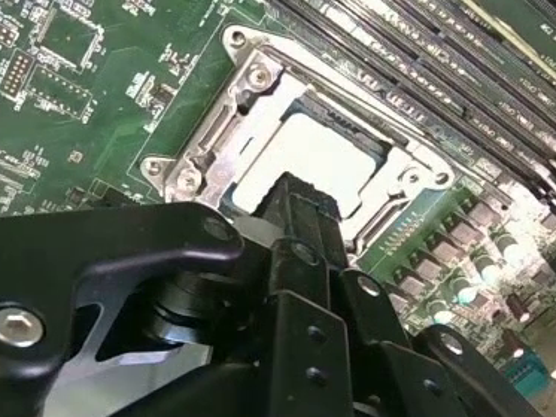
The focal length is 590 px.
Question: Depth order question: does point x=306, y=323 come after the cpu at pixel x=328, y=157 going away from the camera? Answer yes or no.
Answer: no

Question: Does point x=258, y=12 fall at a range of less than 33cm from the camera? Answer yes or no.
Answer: yes

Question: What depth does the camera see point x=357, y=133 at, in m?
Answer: approx. 0.217m

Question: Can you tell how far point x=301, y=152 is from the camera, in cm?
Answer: approx. 21.3cm

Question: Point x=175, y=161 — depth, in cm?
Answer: approx. 21.9cm

